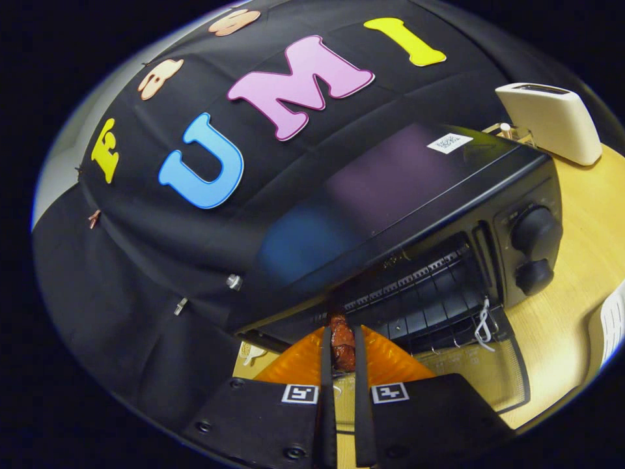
So is pixel x=348, y=158 further from the camera than 1 m, would you say? Return a boolean.
=> False
is pixel x=416, y=162 closer than 0.1 m to the camera
Return a boolean.
=> False
depth from camera for pixel x=492, y=296
Answer in metres.
=> 0.143 m
Can you measure pixel x=224, y=156 to pixel x=416, y=162, in metres?
=> 0.621 m
Of the two, pixel x=180, y=161 and pixel x=194, y=337, which one is farther back?
=> Pixel x=194, y=337
How much distance separates the camera from pixel x=233, y=174, in metres?
=> 0.642 m
Tell me how far into the scene pixel x=224, y=156 sits, measured from the camera. Answer in metres.
=> 0.606 m
